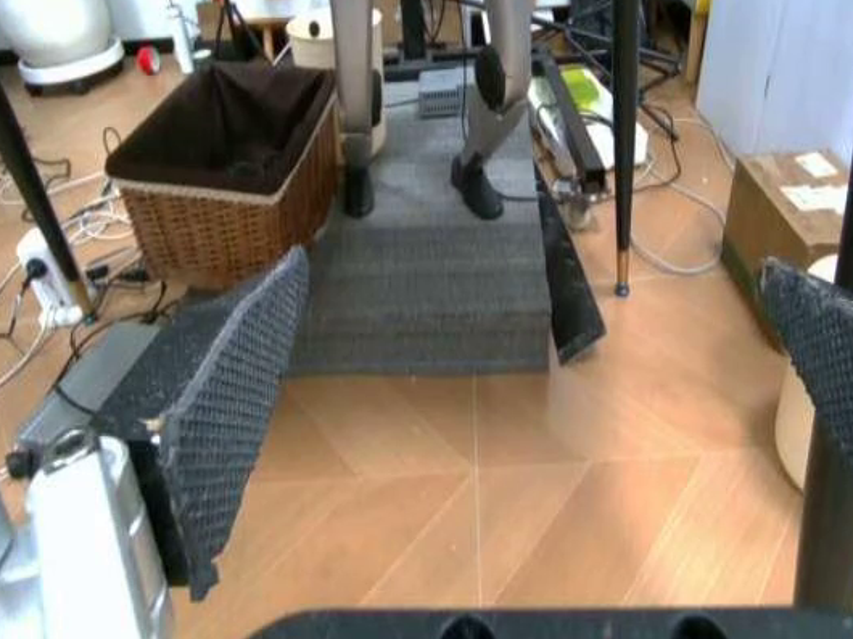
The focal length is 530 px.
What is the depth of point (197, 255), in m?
1.079
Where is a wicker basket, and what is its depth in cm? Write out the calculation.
Pixel: (203, 239)
Endpoints: (140, 245), (337, 169)
Span in the image = sqrt((337 - 140)**2 + (245 - 169)**2) = 211 px
Physical span ~ 46.0 cm
Depth = focal length * physical span / span in the image = 530 * 46.0 / 211 = 115.5 cm
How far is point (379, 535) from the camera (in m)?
0.878
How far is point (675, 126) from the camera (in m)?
1.927
